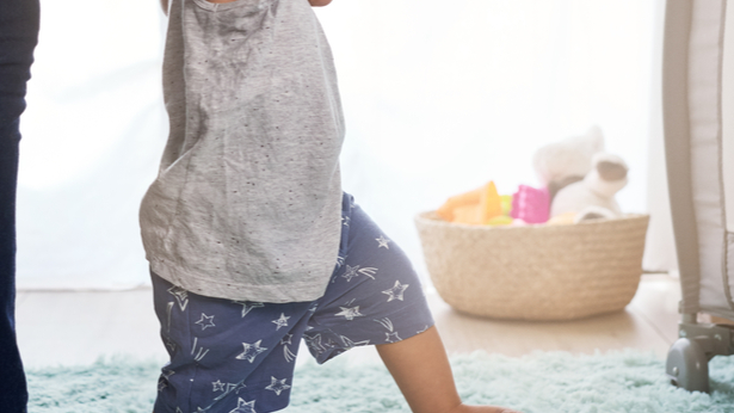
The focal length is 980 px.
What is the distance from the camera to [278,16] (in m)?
0.85

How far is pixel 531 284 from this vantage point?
1800 millimetres

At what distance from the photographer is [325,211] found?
3.03 feet

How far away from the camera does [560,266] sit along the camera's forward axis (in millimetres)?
1797

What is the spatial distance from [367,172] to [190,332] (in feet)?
4.17

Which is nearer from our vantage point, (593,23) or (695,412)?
(695,412)

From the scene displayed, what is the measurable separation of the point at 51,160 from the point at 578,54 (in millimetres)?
1166

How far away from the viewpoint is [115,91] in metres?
2.11

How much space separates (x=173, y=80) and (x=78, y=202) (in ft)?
4.36

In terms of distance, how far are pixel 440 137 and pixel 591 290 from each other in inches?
20.0

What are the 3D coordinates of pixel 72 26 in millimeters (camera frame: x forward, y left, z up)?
(2073, 635, 387)

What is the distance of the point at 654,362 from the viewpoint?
1.48 metres

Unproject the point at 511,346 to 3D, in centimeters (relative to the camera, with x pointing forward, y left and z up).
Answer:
(166, -24, -23)

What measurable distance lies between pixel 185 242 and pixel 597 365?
0.79 m

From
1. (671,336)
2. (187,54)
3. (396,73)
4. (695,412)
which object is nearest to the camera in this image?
(187,54)

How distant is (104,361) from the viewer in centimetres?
148

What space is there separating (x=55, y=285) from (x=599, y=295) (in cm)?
115

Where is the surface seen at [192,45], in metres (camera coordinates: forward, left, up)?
(0.85, 0.15, 0.14)

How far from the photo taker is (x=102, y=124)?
2122 mm

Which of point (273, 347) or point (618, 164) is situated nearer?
point (273, 347)

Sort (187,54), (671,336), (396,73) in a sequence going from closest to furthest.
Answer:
(187,54) < (671,336) < (396,73)

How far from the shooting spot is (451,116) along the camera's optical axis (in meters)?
2.15
